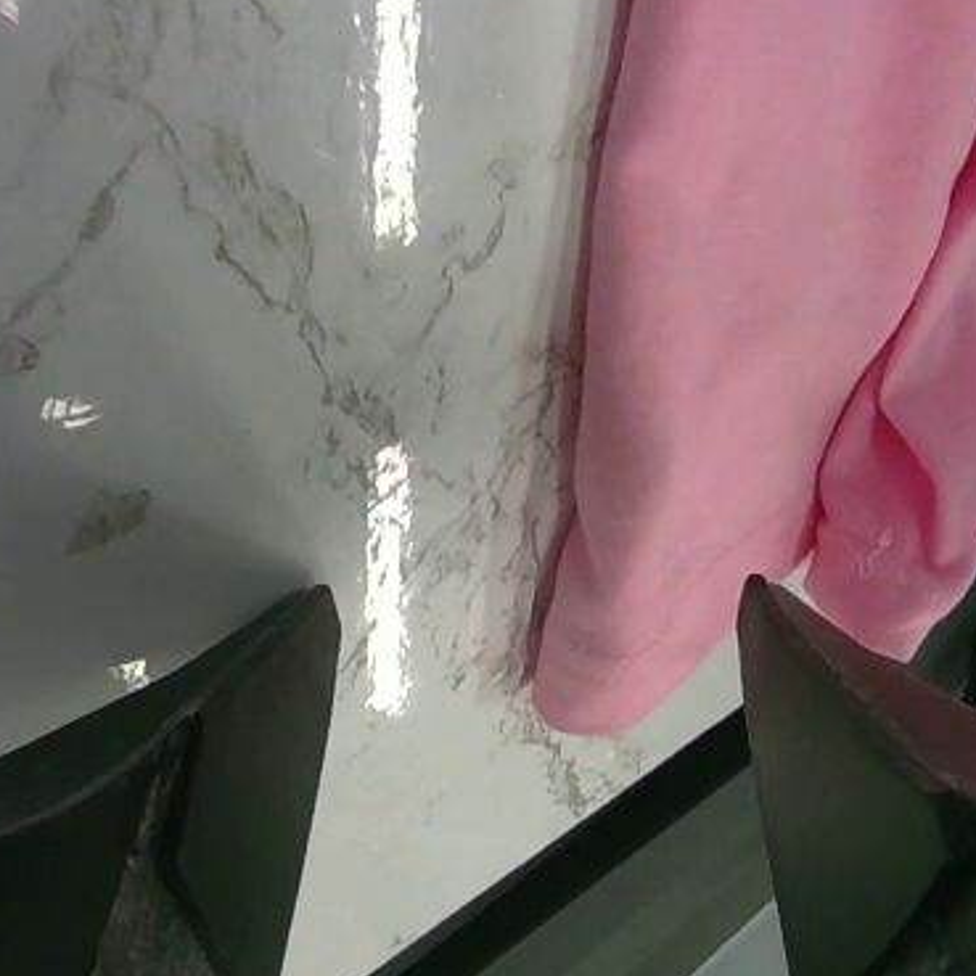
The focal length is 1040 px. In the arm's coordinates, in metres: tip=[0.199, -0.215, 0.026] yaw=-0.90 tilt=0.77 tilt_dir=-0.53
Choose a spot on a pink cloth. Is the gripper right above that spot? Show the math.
Pink cloth: at (916, 67)
Spot straight below the gripper: (435, 539)
Error right in the picture ~ 0.094 m
Error up in the picture ~ 0.057 m
Picture right, in the arm's axes = (cos(yaw), sin(yaw)) = (cos(-0.90), sin(-0.90)) = (0.622, -0.783)
Picture up, in the arm's axes = (-sin(yaw), cos(yaw)) = (0.783, 0.622)
Move = error right * picture right + error up * picture up = 0.094 * (0.622, -0.783) + 0.057 * (0.783, 0.622) = (0.103, -0.038) m
New position = tip + move = (0.199, -0.215) + (0.103, -0.038) = (0.302, -0.253) m
Distance to move = sqrt(0.103**2 + (-0.038)**2) = 0.110 m
Lined up (within 0.02 m)? 0.110 >= 0.02, so no
